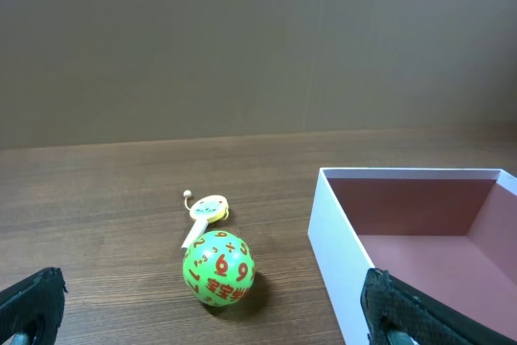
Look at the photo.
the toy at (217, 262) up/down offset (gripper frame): 10.7cm down
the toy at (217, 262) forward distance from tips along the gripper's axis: 12.8cm
